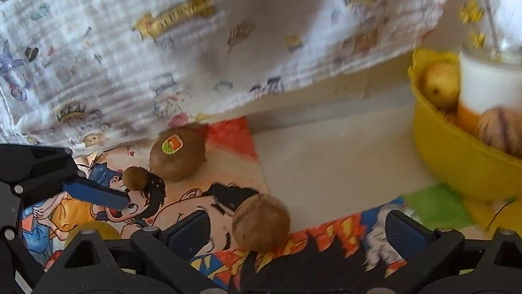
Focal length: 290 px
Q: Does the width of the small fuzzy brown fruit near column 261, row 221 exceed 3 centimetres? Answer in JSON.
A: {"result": true}
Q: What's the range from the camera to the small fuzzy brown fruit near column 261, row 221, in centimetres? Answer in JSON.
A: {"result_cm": 21.8}
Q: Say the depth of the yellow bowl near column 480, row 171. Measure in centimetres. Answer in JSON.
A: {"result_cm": 22.0}
